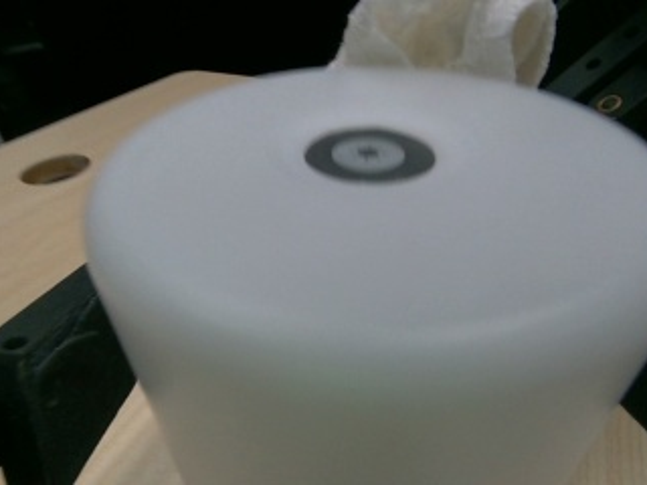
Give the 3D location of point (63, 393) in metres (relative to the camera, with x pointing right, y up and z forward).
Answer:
(-0.039, -0.022, 0.065)

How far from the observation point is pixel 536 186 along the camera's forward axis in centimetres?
5.6

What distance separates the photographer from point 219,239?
4.8cm

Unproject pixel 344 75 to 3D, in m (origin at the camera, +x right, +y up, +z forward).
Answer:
(0.004, 0.031, 0.080)

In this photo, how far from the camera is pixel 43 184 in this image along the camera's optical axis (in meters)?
0.329

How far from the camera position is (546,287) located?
1.65 inches

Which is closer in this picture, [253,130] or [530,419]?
[530,419]

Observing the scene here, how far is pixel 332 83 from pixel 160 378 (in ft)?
0.199

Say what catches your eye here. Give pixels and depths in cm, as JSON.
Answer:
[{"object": "cylinder", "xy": [375, 294], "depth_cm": 4.2}, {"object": "small grey disc", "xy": [368, 156], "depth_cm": 6.4}]

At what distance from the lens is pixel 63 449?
0.066 m

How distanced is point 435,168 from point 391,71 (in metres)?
0.027

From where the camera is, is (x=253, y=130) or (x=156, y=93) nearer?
(x=253, y=130)

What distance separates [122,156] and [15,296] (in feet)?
0.676

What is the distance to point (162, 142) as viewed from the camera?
0.217ft

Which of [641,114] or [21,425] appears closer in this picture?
[21,425]

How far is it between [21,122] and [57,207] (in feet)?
7.340

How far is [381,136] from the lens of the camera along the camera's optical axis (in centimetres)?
6.9

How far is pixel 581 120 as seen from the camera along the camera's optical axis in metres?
0.062
